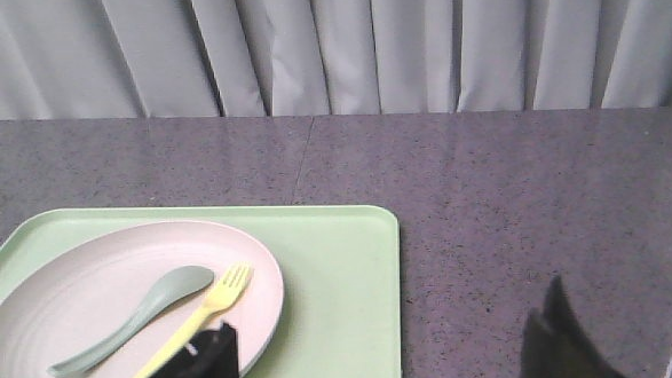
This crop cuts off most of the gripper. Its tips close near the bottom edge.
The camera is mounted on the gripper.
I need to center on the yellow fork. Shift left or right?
The answer is left.

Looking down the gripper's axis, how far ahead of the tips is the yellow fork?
323 mm forward.

